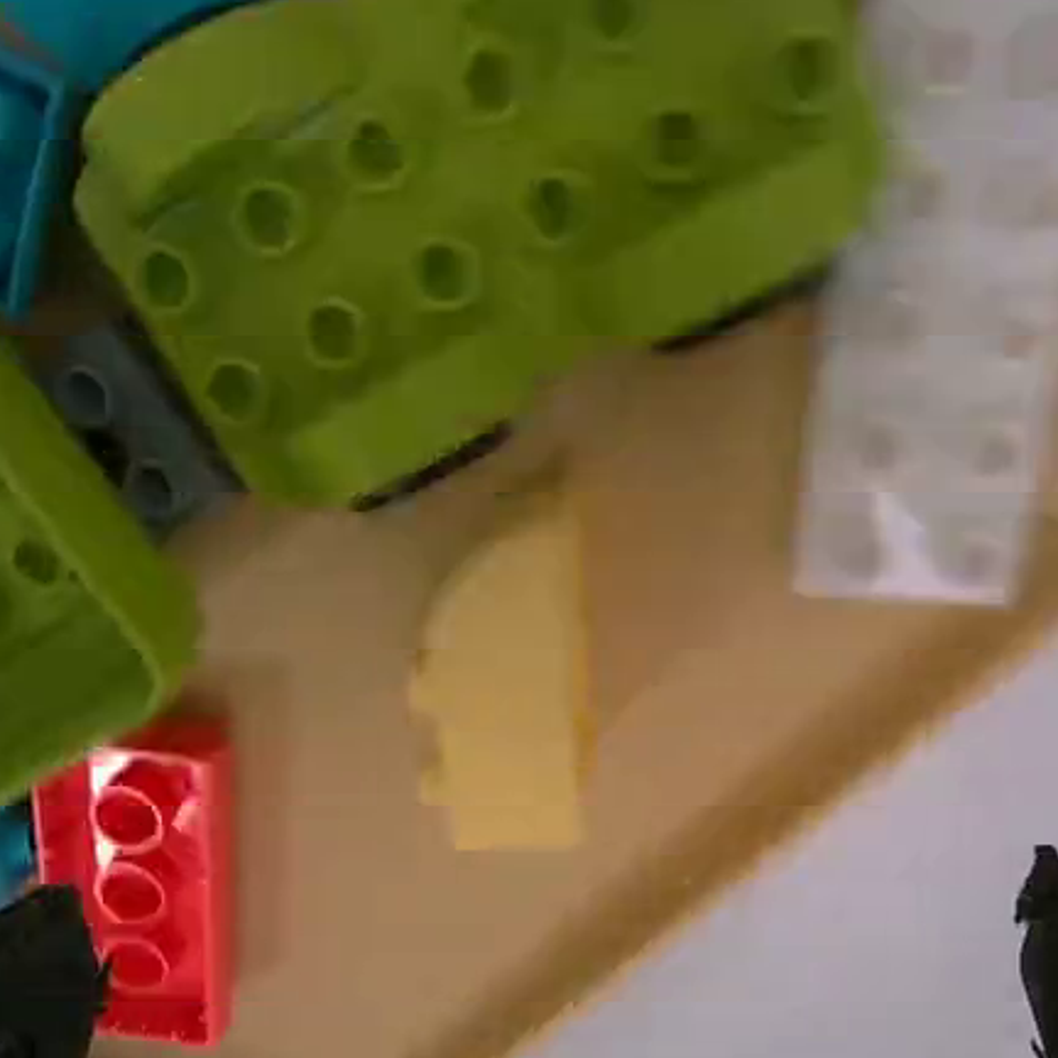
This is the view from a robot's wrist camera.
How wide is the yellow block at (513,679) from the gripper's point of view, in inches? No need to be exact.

It's about 1 in across.

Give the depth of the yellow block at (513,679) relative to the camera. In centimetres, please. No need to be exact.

Somewhere near 14 cm.

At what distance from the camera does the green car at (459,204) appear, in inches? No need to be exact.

Roughly 5 in from the viewpoint.

